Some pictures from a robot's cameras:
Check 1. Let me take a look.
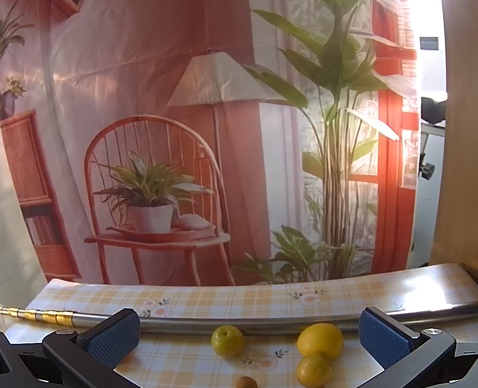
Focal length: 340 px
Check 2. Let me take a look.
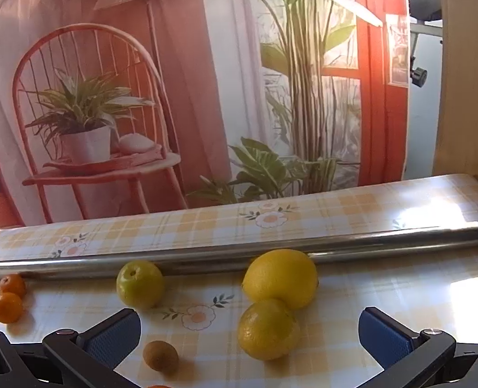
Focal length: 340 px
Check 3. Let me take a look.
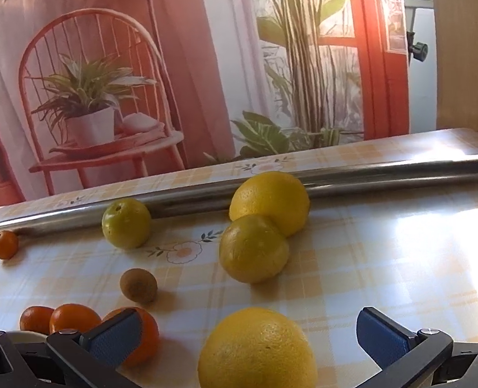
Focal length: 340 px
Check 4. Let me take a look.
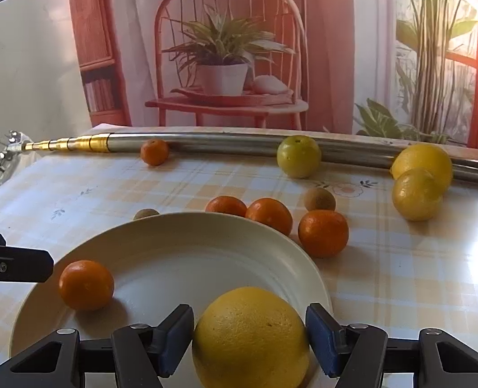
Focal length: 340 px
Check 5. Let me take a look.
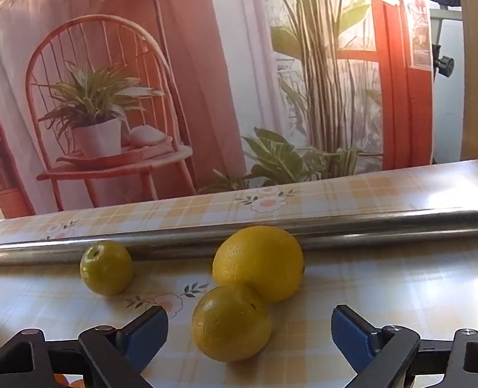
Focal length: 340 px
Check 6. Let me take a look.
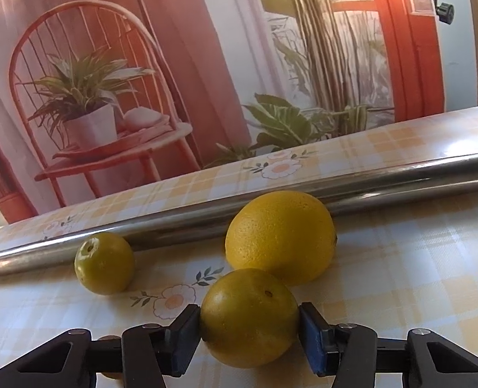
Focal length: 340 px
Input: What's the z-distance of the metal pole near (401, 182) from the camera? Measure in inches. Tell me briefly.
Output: Looks like 8.1 in.
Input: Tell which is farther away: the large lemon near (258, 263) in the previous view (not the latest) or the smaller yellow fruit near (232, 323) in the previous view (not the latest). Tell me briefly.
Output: The large lemon lies farther out.
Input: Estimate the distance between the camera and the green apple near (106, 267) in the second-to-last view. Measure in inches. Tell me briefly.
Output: Looks like 10.0 in.
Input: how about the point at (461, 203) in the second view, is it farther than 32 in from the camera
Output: nope
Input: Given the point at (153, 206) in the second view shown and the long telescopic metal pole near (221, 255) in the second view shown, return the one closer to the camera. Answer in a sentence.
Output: The long telescopic metal pole near (221, 255) in the second view shown is the nearer one.
